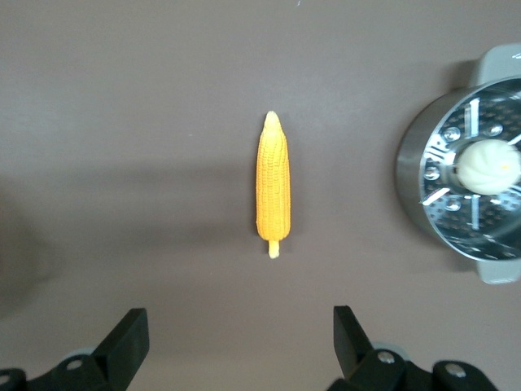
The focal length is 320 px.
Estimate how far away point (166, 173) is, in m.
0.450
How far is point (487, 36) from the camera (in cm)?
41.5
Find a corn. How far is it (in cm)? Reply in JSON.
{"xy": [273, 197], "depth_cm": 41.3}
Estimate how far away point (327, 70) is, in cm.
42.4
